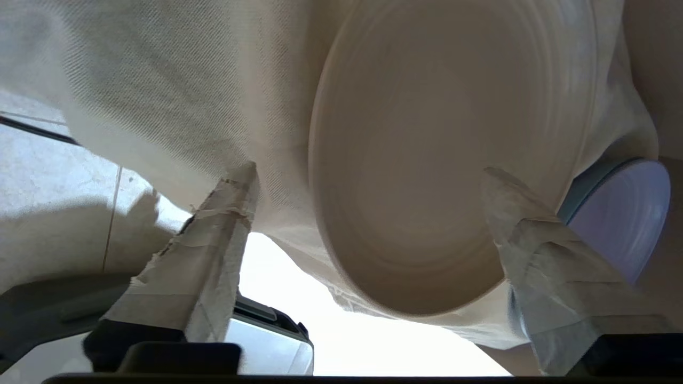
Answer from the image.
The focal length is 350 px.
Where along the depth axis is the surface at <49, 36>, counting from the camera in meters? Number only.
0.108
Where along the depth axis is the surface at <334, 140>, counting from the camera in meters? Number only.
0.153
Where along the depth axis is the surface at <397, 175>, counting from the camera in meters? Number only.
0.187
Where along the depth axis is the plate at <447, 138>, counting from the camera in meters? Number only.
0.194
Where along the depth axis is the surface at <532, 43>, counting from the camera in meters? Number only.
0.193
Where along the depth axis is the surface at <487, 151>, counting from the camera in meters? Number only.
0.212
How far from the camera would you say the surface at <447, 74> is in meters? Number only.
0.177
If I'm looking through this camera, how far away is the surface at <155, 153> in meters? Number only.
0.144
